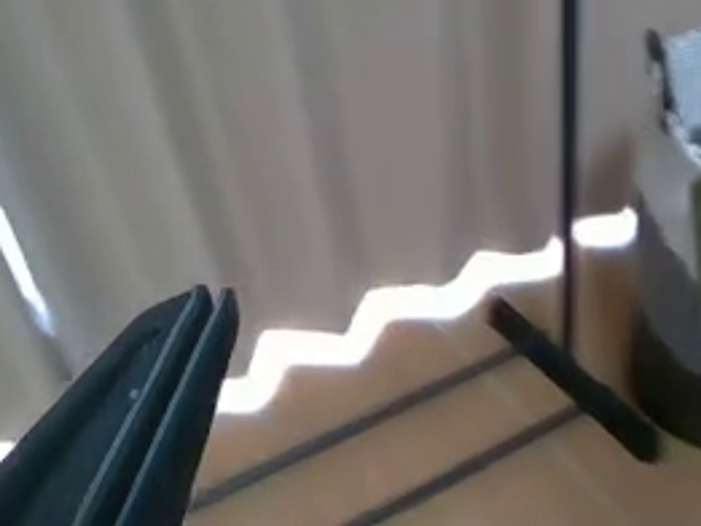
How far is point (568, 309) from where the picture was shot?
1209 mm

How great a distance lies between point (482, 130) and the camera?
1.349m

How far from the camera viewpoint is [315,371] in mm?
1368

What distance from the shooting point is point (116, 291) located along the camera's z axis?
1.227m

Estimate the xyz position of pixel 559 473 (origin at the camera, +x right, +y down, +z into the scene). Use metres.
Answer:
(0.282, 0.283, 1.133)

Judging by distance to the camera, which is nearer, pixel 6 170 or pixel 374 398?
pixel 6 170

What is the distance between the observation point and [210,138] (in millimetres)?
1183

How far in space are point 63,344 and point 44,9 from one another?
0.423 meters

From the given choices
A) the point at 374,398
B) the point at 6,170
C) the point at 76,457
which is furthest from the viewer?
the point at 374,398

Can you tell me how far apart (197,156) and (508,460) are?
57.3 centimetres

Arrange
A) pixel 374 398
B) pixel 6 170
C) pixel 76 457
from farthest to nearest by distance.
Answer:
pixel 374 398 → pixel 6 170 → pixel 76 457

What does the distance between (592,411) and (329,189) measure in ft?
1.611

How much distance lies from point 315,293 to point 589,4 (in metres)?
0.597

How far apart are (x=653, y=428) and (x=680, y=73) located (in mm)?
488

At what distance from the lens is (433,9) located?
1209mm

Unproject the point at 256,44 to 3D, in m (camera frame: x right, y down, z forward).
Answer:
(-0.109, -0.267, 1.137)

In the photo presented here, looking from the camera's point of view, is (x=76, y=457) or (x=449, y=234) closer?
(x=76, y=457)

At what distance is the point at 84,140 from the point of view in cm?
111.7

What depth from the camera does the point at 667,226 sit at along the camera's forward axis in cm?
100.2

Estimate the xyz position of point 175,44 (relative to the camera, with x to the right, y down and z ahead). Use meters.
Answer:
(-0.200, -0.256, 1.109)

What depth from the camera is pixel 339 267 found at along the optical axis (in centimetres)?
134.1

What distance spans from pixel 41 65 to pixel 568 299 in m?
0.710

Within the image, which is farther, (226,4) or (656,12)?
(656,12)
